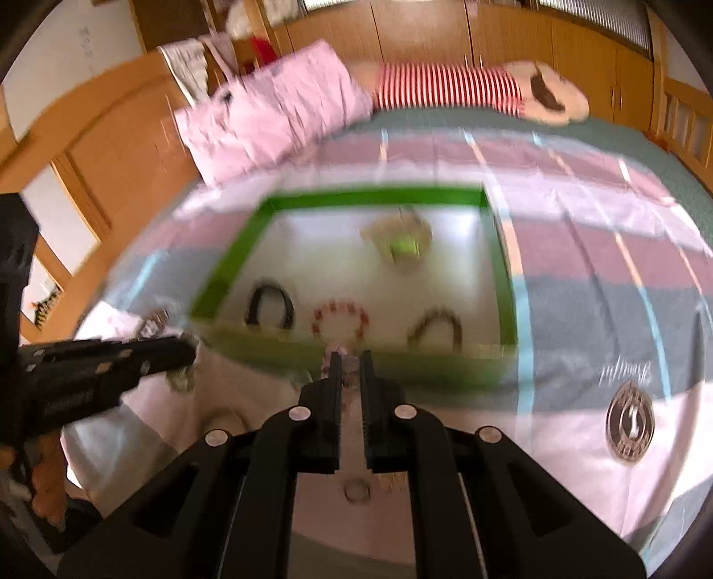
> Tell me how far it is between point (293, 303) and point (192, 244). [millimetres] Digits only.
290
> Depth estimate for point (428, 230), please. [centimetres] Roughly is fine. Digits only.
28
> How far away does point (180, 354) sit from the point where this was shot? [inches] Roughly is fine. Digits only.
5
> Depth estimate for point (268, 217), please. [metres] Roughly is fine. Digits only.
0.35
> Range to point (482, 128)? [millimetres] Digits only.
570
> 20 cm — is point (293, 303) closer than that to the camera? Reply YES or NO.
NO.
